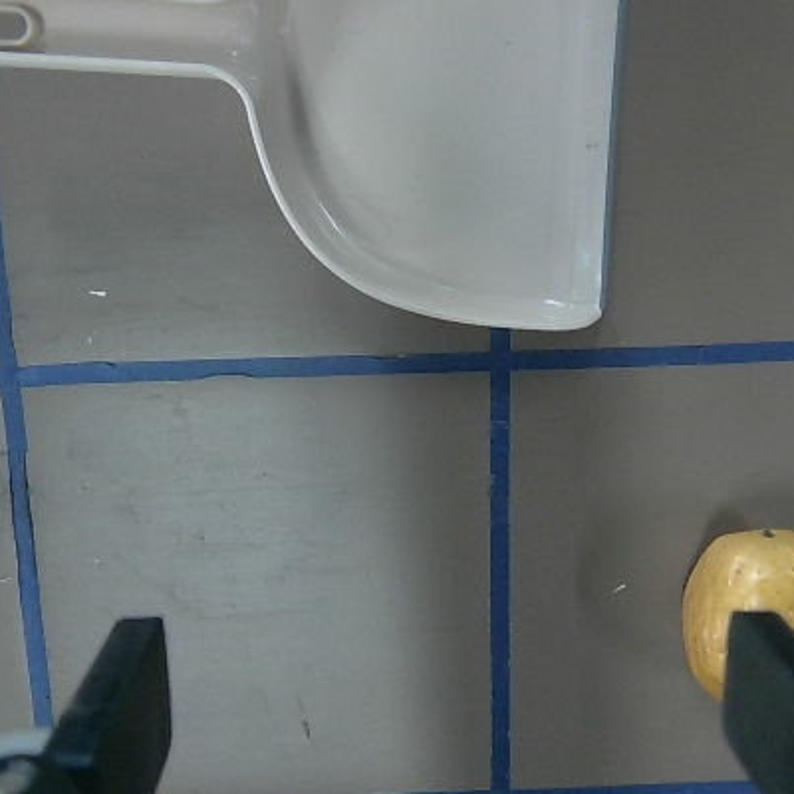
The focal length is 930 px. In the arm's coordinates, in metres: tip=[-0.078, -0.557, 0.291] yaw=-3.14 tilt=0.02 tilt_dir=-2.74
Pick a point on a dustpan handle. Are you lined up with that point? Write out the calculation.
Dustpan handle: at (48, 24)
Spot straight below the gripper: (404, 354)
Error right in the picture ≈ -0.134 m
Error up in the picture ≈ 0.139 m
Picture right, in the arm's axes = (cos(yaw), sin(yaw)) = (cos(-3.14), sin(-3.14)) = (-1.000, -0.002)
Picture up, in the arm's axes = (-sin(yaw), cos(yaw)) = (0.002, -1.000)
Move = error right × picture right + error up × picture up = -0.134 × (-1.000, -0.002) + 0.139 × (0.002, -1.000) = (0.134, -0.139) m
Target = tip + move = (-0.078, -0.557) + (0.134, -0.139) = (0.056, -0.696) m
Distance to move = √(0.134² + (-0.139)²) = 0.193 m
Lined up (within 0.02 m)? 0.193 ≥ 0.02, so no
